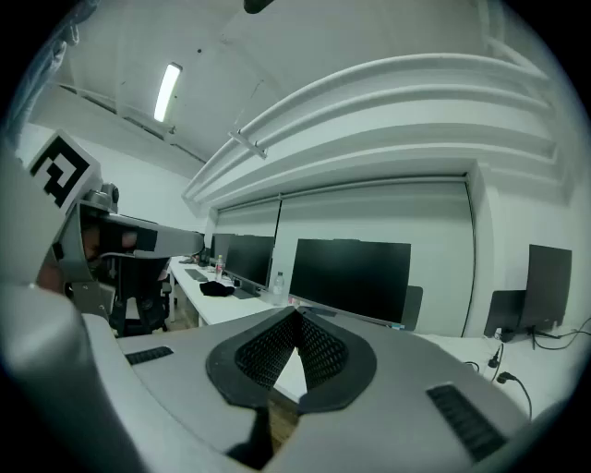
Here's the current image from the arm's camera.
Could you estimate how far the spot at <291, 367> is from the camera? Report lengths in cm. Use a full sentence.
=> In this image, the depth of the spot at <291, 367> is roughly 32.9 centimetres.
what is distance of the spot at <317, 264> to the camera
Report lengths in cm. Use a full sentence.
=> Measured from the camera, the spot at <317, 264> is 65.6 centimetres away.
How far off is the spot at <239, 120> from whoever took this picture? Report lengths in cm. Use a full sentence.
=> The distance from the camera to the spot at <239, 120> is 185.1 centimetres.
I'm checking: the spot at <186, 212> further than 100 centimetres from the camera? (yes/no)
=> yes
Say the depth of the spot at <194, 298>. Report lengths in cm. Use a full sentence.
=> The range from the camera to the spot at <194, 298> is 66.2 centimetres.
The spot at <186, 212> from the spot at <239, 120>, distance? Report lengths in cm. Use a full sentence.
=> Measured point to point, the spot at <186, 212> and the spot at <239, 120> are 220.6 centimetres apart.
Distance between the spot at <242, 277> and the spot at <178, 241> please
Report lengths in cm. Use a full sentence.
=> distance from the spot at <242, 277> to the spot at <178, 241> is roughly 90.2 centimetres
